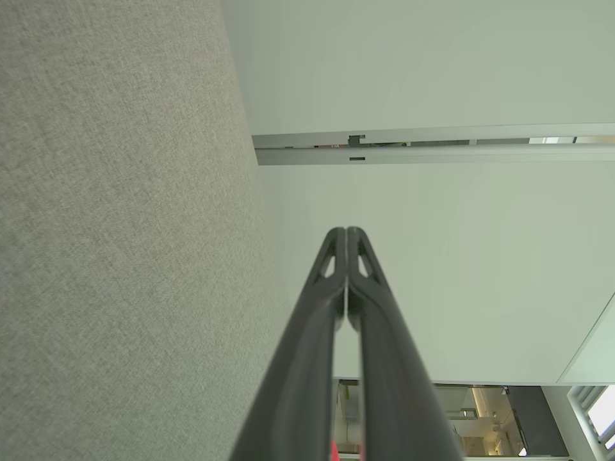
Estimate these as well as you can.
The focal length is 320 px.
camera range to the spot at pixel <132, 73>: 193mm
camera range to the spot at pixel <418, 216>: 741mm
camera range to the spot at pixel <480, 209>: 699mm
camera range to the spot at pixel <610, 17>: 467mm
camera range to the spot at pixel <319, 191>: 752mm
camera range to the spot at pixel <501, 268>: 785mm
